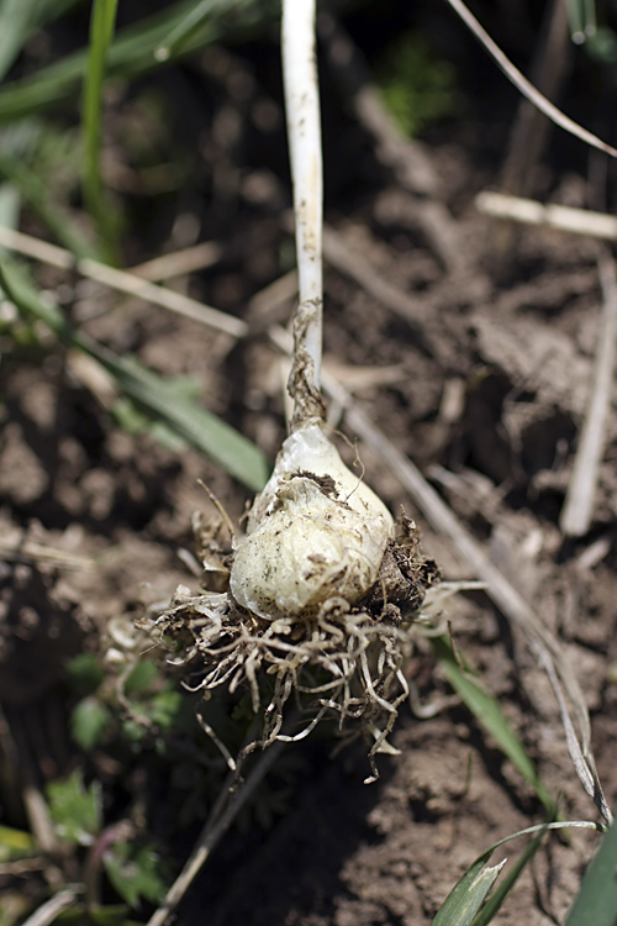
What's the z-distance of the green grass blade located at (x=491, y=719) from the camera? Give it in centimeters. Leave out the unit.
=> 13.7
What's the z-distance of the root cluster from the camera? Give it in centimeters. Leave out the unit.
=> 11.8
What's the z-distance of the bulb located at (x=309, y=533) from the camera? Give it in centimeters. Leave out the unit.
=> 12.2
What's the z-distance of point (x=144, y=466) from the camera? Give it in centimeters. Leave out the unit.
=> 17.0
What's the z-distance of point (x=124, y=509) from the camera? Give it in centimeters. Leave out the unit.
=> 17.1
What's the z-distance of point (x=162, y=399) from the camera? Give it in centimeters. Leave out the unit.
=> 16.4
